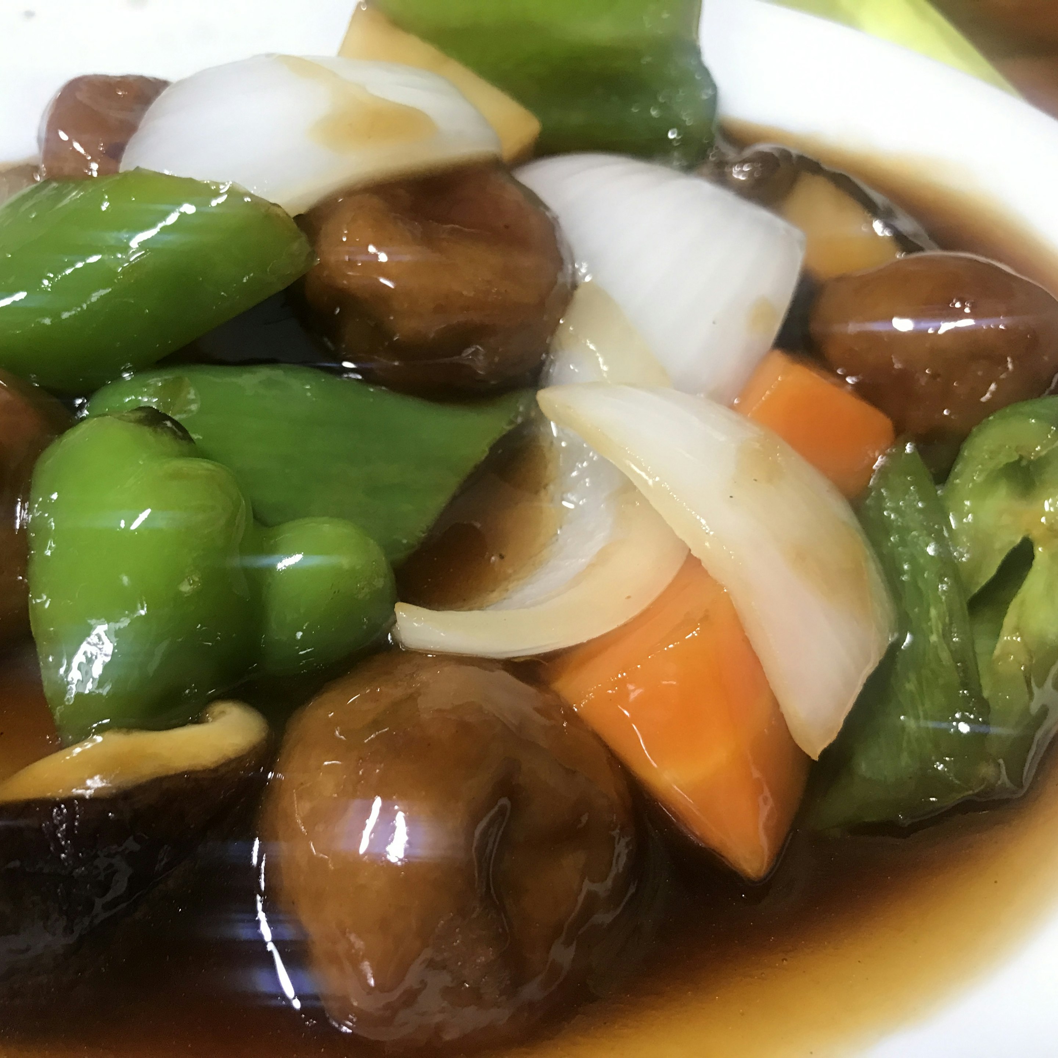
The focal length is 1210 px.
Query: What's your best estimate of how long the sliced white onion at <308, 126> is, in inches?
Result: Lengthwise, the sliced white onion at <308, 126> comes in at around 1.7 inches.
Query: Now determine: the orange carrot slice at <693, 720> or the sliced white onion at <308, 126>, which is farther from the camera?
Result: Between the orange carrot slice at <693, 720> and the sliced white onion at <308, 126>, the object deeper in the scene is the sliced white onion.
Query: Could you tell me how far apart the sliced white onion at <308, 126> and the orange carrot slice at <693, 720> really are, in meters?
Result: Straight-line distance, the sliced white onion at <308, 126> to the orange carrot slice at <693, 720>: 0.082 meters.
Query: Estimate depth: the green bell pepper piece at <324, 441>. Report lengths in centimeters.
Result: The estimated depth of the green bell pepper piece at <324, 441> from the camera is 13.6 centimeters.
